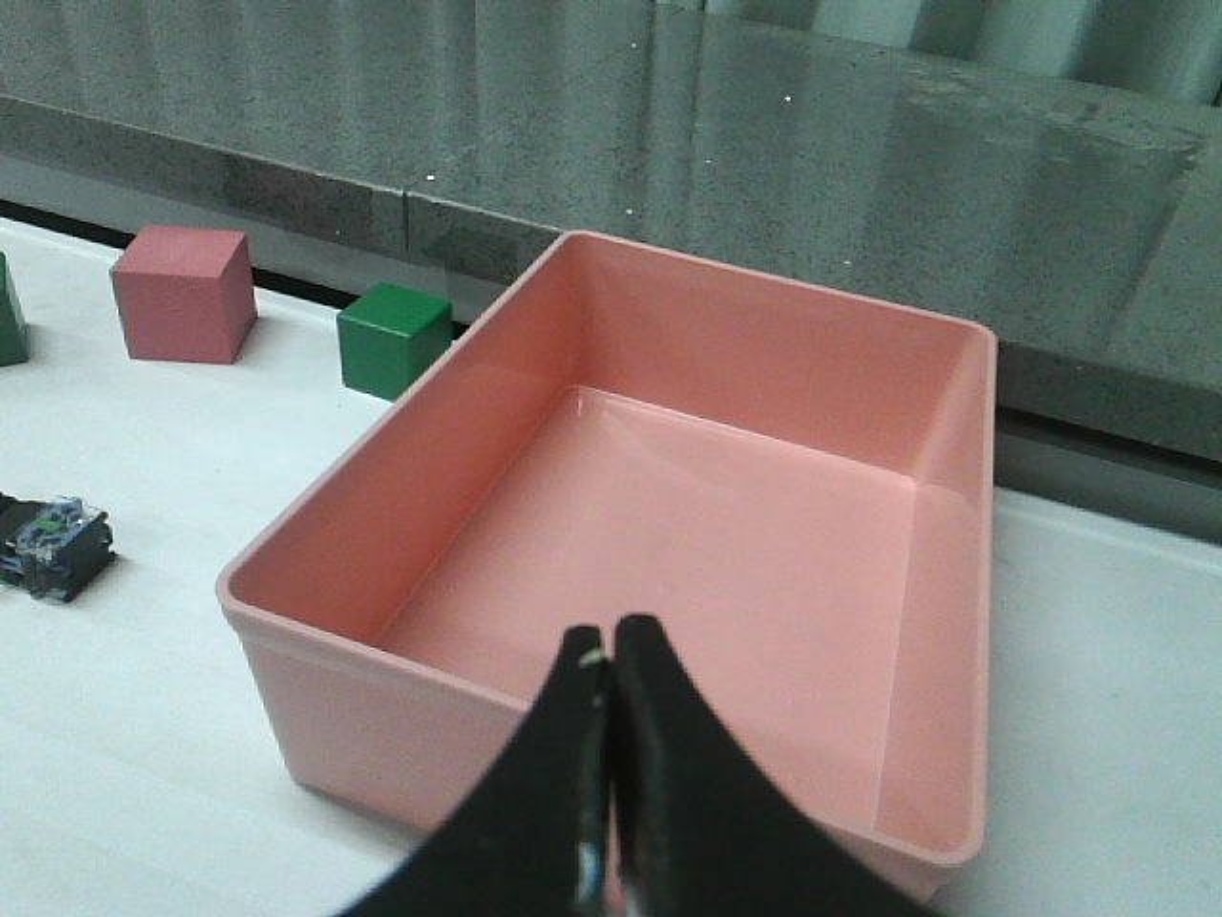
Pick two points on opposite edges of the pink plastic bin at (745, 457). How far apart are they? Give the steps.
Actual span ≈ 24.6 cm
Edge pixels: (299, 500), (985, 598)
Span in pixels = sqrt((985 - 299)^2 + (598 - 500)^2) = 693 px
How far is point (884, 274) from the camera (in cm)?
55.5
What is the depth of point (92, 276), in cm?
63.1
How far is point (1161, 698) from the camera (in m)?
0.437
